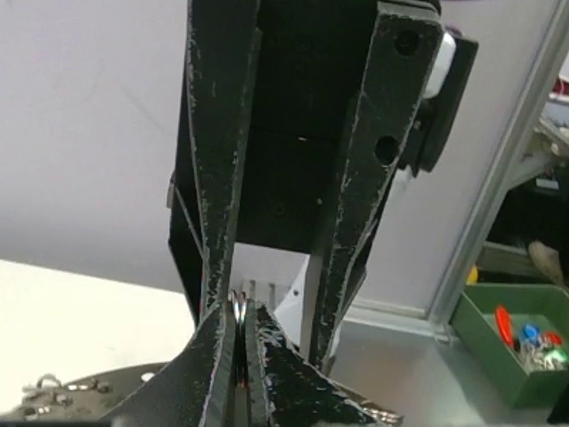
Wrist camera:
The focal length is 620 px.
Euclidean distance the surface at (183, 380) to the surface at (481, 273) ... 278.8 cm.
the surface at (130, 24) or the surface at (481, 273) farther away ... The surface at (481, 273).
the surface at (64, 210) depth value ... 86.0 cm.
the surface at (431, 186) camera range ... 84.5 cm.
